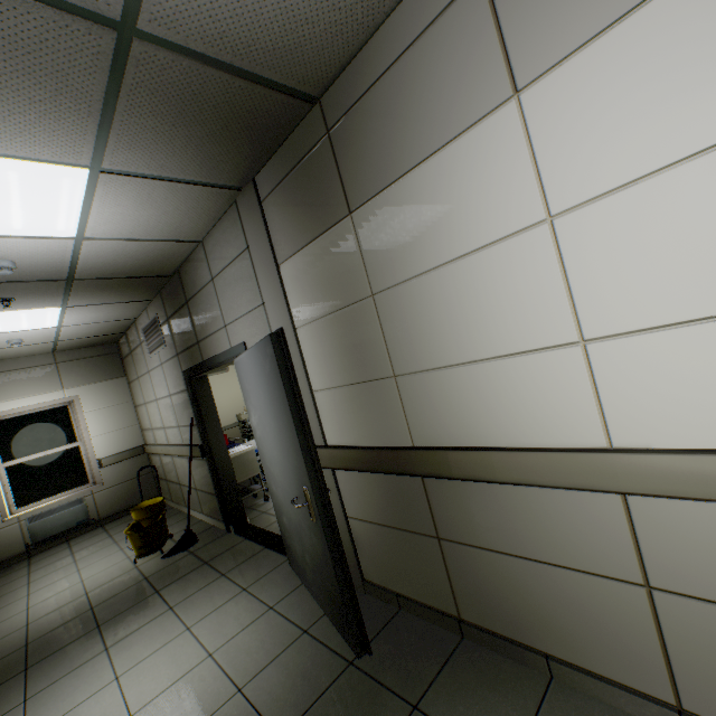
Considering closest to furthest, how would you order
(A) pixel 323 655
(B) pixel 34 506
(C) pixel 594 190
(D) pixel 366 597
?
(C) pixel 594 190
(A) pixel 323 655
(D) pixel 366 597
(B) pixel 34 506

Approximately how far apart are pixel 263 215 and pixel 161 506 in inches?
168

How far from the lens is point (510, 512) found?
5.81 ft

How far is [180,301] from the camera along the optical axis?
4.33 meters

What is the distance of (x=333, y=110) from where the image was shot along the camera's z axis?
206cm

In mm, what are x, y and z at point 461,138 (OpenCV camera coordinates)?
(456, -969, 1578)

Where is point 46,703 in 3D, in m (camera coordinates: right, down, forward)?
(-2.20, 2.43, 2.53)

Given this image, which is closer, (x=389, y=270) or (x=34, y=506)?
(x=389, y=270)

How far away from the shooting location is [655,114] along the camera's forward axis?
1.14 m

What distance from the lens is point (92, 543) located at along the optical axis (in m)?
5.74

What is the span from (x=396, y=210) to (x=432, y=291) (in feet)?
1.56

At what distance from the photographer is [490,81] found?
145cm

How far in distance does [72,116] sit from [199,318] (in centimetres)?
241

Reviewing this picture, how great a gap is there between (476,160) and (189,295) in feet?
11.6

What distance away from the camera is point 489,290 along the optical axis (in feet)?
5.33

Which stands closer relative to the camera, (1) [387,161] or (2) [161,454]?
(1) [387,161]

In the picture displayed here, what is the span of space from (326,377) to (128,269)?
2681 mm

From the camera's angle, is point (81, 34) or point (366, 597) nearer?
point (81, 34)

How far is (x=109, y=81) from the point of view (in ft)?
5.39

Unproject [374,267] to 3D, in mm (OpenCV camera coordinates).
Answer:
(94, -523, 2078)

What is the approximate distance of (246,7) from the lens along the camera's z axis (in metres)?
1.47

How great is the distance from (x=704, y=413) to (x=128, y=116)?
2823 millimetres

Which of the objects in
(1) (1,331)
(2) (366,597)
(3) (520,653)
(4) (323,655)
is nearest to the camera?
(3) (520,653)
